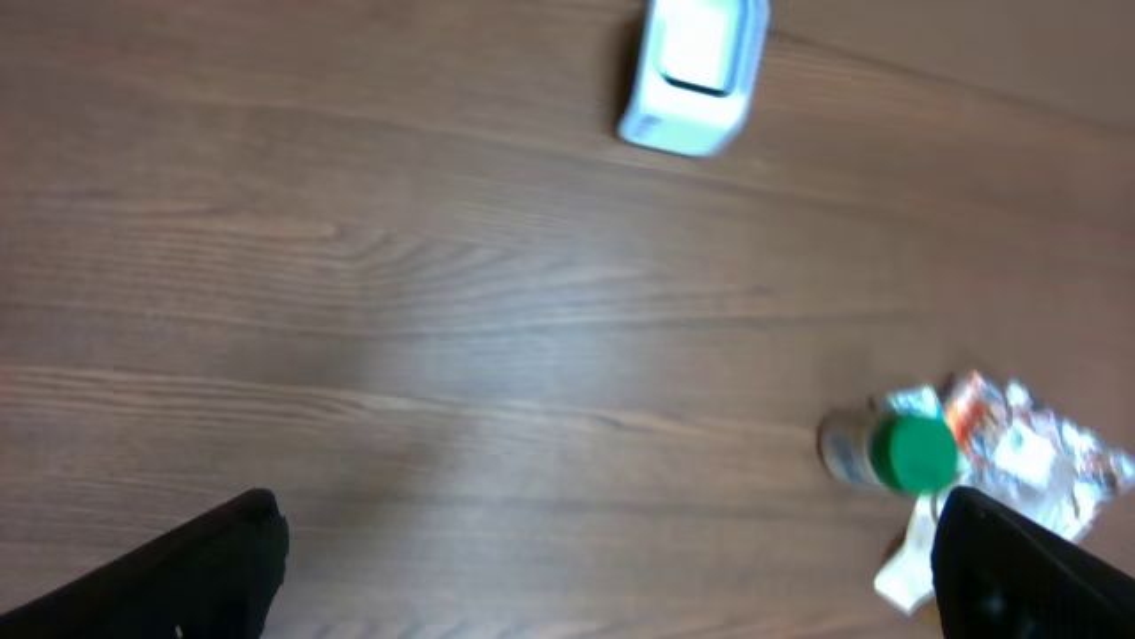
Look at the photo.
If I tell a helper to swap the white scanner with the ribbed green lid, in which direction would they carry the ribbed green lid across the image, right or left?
left
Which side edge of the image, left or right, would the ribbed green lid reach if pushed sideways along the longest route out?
left
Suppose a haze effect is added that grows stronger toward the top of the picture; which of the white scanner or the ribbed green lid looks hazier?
the white scanner
